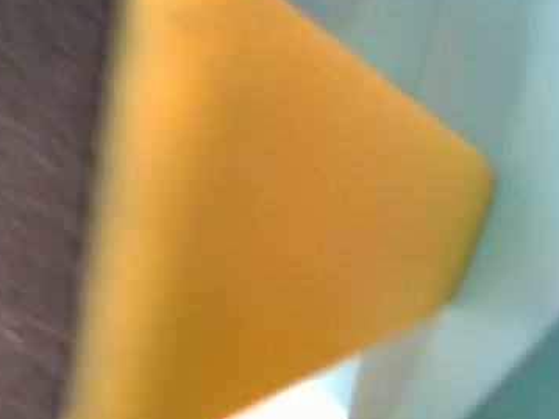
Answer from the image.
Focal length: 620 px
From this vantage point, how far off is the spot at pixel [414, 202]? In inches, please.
The spot at pixel [414, 202] sits about 2.7 inches away.
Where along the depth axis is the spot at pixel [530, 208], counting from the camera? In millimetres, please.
Close to 83 millimetres.
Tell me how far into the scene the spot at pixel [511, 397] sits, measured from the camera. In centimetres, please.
Around 8.5 centimetres.
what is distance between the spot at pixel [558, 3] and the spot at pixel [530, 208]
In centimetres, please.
Best guess: 2.7 centimetres.
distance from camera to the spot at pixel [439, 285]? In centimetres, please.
Approximately 8.6 centimetres.
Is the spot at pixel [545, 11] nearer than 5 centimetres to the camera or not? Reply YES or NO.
NO
